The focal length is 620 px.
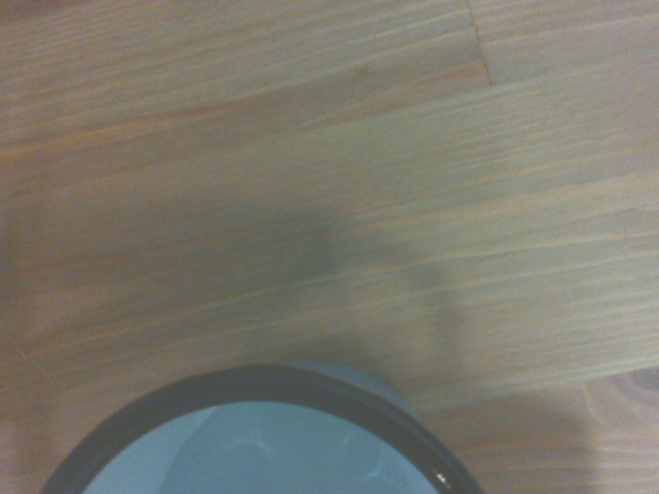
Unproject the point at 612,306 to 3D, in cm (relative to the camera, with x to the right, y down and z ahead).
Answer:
(8.3, 1.8, 18.6)

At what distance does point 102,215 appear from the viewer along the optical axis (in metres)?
0.20

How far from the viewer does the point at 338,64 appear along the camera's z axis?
19.9cm

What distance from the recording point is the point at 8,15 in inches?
8.21

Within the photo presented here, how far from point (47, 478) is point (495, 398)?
0.14 m

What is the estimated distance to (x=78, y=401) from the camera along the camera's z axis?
0.20m

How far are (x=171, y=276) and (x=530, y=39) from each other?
13.4cm

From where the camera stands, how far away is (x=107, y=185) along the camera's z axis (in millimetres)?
201

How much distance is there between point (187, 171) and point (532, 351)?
12.0cm

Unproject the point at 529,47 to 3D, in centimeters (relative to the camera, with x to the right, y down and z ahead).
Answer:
(6.2, -6.2, 19.5)

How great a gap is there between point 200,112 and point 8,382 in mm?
104

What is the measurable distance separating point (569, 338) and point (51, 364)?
6.23 inches

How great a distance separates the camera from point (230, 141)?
0.20 metres

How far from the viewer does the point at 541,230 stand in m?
0.19

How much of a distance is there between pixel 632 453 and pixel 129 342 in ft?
0.50

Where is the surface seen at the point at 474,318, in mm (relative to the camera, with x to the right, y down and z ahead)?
(44, 22, 188)

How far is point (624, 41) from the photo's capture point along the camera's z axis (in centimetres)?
19.3

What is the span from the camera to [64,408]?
19.5 cm

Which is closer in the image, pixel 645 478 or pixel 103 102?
pixel 645 478
